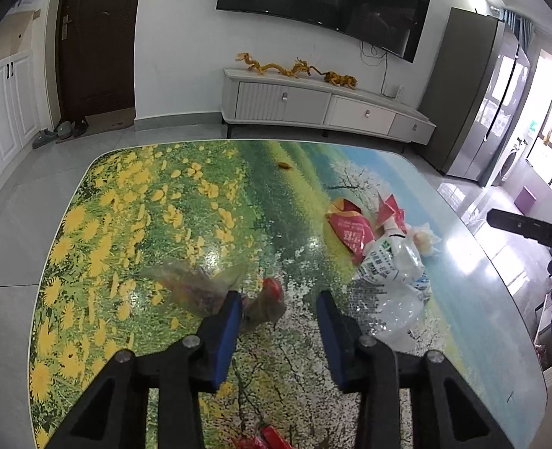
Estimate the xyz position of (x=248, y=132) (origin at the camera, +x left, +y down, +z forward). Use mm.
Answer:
(175, -586, 1406)

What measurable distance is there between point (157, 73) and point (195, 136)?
0.520 metres

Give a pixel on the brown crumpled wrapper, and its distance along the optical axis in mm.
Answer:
(214, 287), 146 mm

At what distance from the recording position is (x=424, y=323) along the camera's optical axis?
172mm

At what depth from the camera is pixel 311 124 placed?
4.631 feet

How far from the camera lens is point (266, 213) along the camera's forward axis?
0.781 feet

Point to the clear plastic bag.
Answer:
(394, 280)

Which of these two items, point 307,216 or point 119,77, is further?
point 119,77

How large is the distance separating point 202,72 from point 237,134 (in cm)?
49.2

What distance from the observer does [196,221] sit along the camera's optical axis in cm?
21.5

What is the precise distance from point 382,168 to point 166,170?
1.114ft

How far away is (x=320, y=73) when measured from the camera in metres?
1.324

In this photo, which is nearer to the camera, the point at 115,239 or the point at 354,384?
the point at 354,384

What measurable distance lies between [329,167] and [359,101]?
4.441ft

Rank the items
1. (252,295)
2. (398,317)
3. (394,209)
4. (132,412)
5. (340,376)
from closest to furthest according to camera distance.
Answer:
(132,412)
(340,376)
(398,317)
(252,295)
(394,209)

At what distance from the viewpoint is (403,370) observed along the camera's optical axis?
5.9cm

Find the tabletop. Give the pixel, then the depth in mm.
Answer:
(137, 207), 216 mm

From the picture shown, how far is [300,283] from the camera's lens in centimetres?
18.6

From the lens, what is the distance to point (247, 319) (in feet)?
0.464

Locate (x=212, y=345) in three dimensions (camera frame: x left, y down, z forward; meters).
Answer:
(0.023, 0.043, 0.074)
